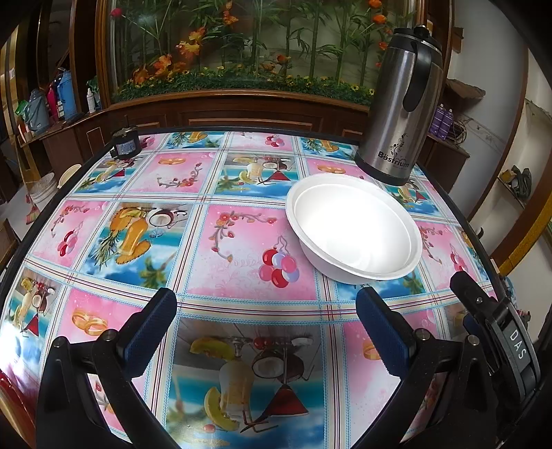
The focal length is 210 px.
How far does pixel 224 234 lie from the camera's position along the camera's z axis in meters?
0.23

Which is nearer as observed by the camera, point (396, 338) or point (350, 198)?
point (396, 338)

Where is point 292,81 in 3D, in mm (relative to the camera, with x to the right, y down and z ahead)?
(97, -744, 926)

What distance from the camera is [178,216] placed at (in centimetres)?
24.2

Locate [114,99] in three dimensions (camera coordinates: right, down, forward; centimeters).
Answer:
(-94.1, -74.9, 81.8)

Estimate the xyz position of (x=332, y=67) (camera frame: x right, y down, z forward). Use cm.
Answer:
(32.0, -84.5, 89.5)

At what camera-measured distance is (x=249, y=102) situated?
3.059ft

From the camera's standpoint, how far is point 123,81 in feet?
2.59

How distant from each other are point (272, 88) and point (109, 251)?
106.5cm

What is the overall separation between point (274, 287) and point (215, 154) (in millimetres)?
269

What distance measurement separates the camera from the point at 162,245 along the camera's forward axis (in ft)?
0.69

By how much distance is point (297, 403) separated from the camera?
11.9 cm

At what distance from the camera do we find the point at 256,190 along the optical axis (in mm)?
295

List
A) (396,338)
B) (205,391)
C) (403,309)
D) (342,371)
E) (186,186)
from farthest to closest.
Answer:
(186,186) → (403,309) → (342,371) → (205,391) → (396,338)

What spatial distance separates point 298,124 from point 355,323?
3.481 feet

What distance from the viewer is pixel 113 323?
137 mm

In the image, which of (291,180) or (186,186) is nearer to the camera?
(186,186)

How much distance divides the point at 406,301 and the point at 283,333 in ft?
0.46

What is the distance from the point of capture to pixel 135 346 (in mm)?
59

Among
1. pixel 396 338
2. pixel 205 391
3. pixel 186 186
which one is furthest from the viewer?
pixel 186 186

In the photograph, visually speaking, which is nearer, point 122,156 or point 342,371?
point 342,371

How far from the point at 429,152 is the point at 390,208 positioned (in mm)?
1174

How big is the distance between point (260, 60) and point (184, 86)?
1.374 feet
